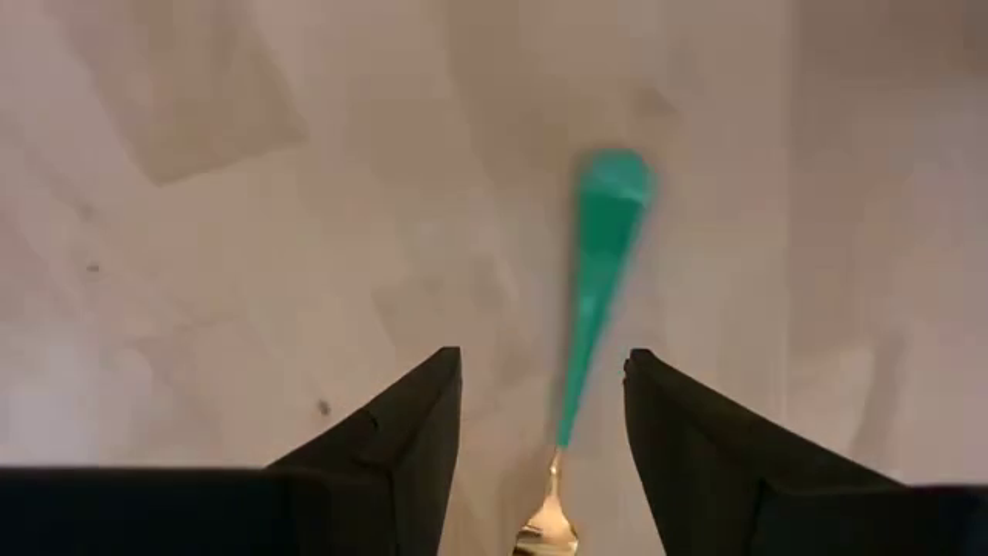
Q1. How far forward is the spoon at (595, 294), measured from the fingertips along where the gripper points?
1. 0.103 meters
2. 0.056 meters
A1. 2.

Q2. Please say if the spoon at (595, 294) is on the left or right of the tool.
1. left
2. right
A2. 2.

